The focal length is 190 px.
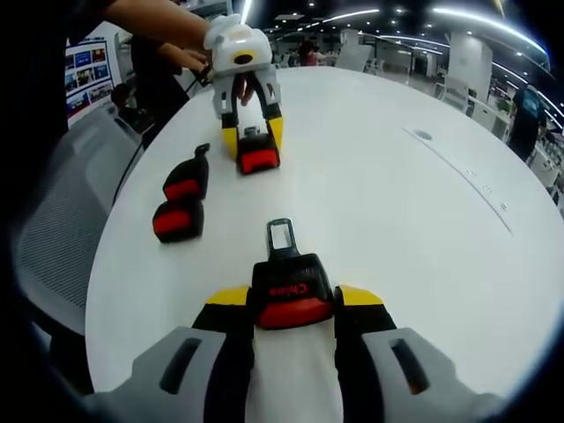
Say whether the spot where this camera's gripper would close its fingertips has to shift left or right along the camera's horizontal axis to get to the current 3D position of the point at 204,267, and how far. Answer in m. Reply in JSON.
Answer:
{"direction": "left", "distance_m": 0.080}

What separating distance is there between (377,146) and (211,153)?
0.910ft

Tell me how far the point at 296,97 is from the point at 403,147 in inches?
14.66

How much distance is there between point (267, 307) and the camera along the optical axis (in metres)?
0.100

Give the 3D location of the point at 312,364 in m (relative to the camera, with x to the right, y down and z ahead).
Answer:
(0.017, 0.105, 0.092)

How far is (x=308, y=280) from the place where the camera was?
11.1 cm

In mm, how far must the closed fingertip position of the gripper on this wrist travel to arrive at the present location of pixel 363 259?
64

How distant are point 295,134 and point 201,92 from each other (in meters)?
1.046

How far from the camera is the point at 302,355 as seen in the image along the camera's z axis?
9.7 centimetres

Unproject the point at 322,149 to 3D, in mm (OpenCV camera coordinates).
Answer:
(51, -87, 262)

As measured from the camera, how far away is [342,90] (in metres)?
0.550

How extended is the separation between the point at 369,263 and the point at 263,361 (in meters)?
0.112

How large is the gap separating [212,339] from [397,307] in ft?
0.418

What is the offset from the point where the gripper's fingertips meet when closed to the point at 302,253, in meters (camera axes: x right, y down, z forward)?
(0.009, -0.024, 0.028)

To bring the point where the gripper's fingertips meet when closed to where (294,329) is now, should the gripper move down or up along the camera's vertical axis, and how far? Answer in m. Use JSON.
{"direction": "down", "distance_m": 0.024}

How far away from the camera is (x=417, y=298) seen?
10.9 centimetres

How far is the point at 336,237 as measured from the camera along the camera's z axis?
0.160 metres

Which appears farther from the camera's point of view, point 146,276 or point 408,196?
point 408,196

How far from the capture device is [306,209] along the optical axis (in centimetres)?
18.6

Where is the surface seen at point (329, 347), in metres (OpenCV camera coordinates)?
(0.028, 0.095, 0.099)

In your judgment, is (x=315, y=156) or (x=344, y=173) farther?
(x=315, y=156)

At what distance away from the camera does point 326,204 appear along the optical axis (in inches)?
7.39

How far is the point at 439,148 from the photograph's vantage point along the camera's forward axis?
25.4 cm

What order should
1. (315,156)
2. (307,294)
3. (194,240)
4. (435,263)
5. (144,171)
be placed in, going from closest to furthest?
(307,294), (435,263), (194,240), (315,156), (144,171)

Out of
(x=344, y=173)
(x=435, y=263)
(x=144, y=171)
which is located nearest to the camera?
(x=435, y=263)

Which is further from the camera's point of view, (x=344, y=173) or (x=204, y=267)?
(x=344, y=173)

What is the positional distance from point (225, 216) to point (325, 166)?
13.8 cm
